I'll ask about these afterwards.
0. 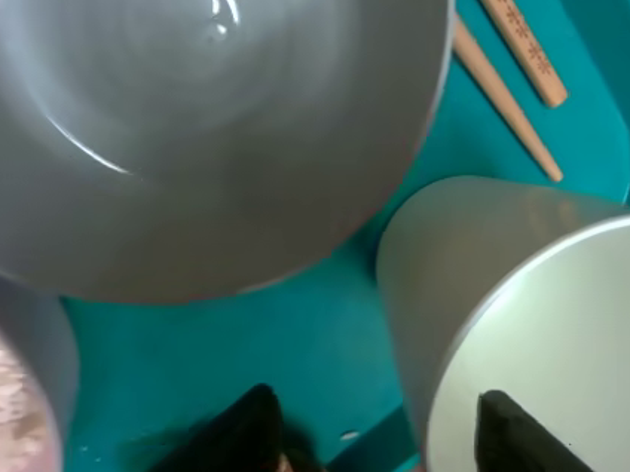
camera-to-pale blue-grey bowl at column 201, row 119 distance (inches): 5.6
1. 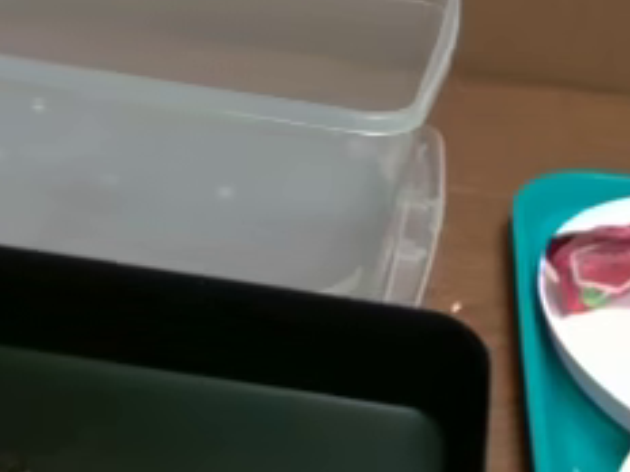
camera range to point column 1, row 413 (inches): 12.9
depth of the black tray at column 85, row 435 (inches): 12.6
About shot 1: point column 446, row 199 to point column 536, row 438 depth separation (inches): 6.4
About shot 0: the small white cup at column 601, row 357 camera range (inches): 4.6
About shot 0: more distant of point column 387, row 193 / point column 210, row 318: point column 210, row 318
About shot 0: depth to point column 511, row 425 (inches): 2.9
